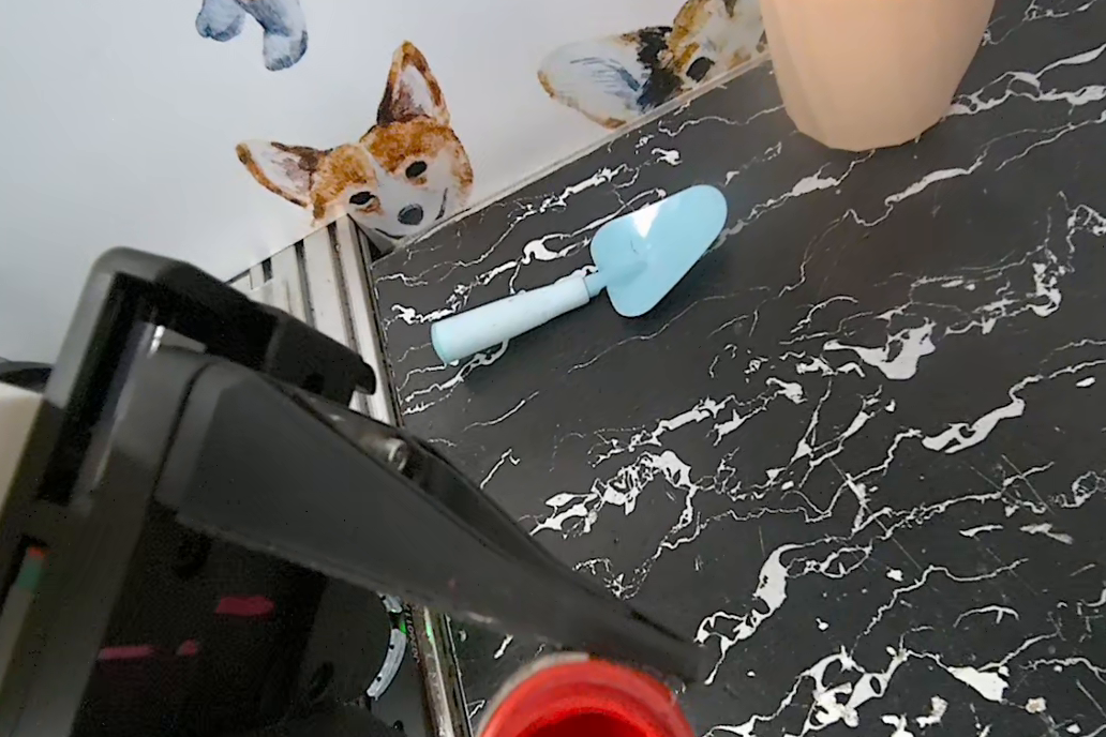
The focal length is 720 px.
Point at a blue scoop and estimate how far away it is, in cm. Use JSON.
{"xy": [648, 242], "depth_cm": 45.2}
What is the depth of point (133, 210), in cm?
50.1
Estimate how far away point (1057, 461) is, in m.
0.348
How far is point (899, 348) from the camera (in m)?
0.393
